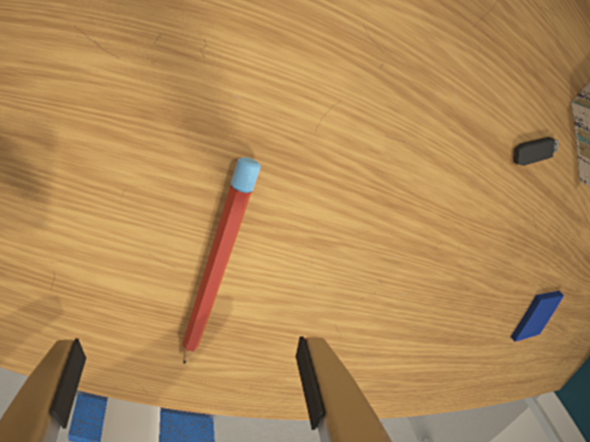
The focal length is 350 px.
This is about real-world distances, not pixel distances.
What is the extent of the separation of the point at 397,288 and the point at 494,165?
0.089m

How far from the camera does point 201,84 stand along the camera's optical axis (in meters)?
0.118

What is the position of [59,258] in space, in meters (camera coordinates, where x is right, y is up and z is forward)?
(-0.108, -0.018, 0.134)

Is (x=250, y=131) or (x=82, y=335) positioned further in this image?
(x=82, y=335)

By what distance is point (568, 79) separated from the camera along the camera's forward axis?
0.163 m

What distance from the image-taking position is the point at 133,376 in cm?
18.1

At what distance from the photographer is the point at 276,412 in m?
0.232

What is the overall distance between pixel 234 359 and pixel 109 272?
91mm

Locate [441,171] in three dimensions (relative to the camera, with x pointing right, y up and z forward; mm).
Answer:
(75, 24, 165)

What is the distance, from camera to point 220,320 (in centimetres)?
17.3

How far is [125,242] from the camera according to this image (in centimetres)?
13.9

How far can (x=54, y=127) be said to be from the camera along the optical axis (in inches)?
4.25

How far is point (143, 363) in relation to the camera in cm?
17.7

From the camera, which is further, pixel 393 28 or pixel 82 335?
pixel 82 335

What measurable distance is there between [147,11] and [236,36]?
3.4cm

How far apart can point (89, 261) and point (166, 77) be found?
0.090 m

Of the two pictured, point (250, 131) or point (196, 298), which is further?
point (196, 298)

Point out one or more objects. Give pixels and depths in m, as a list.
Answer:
- plug [535,150]: 0.170 m
- box [588,124]: 0.165 m
- pencil [220,251]: 0.144 m
- tile [537,315]: 0.260 m
